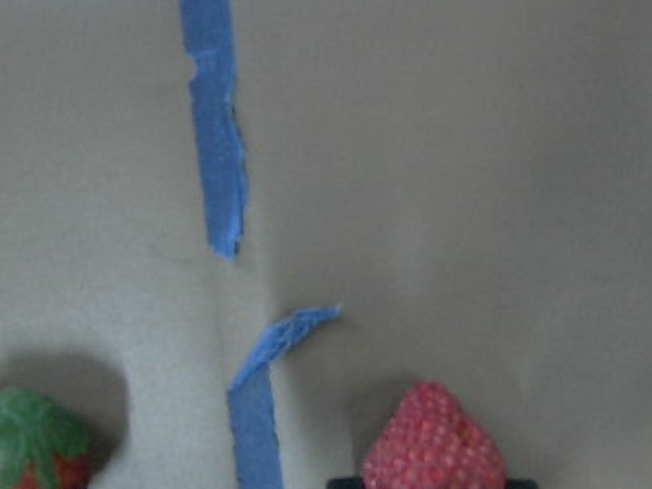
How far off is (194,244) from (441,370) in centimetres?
5.9

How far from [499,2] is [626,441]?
0.098 meters

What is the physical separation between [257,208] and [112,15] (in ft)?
0.156

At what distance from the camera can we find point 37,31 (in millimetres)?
153

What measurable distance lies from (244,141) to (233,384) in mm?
52

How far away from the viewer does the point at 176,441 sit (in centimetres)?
16.4

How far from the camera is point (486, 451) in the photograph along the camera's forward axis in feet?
0.478

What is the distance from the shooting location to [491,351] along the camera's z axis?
6.26 inches

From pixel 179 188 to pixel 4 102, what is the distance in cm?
3.8

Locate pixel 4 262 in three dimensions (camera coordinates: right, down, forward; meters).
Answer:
(-0.067, 0.004, 0.160)

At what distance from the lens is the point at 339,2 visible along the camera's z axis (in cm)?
15.1

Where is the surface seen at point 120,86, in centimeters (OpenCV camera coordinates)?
(-4.1, -3.2, 15.4)

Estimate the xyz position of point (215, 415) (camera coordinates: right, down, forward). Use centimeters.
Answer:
(-2.4, 3.7, 16.3)

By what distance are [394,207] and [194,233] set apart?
0.042 meters

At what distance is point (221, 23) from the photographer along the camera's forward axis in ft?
0.499

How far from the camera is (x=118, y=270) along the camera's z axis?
0.159 meters

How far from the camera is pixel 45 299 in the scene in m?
0.161

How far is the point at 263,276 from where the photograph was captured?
6.24 inches
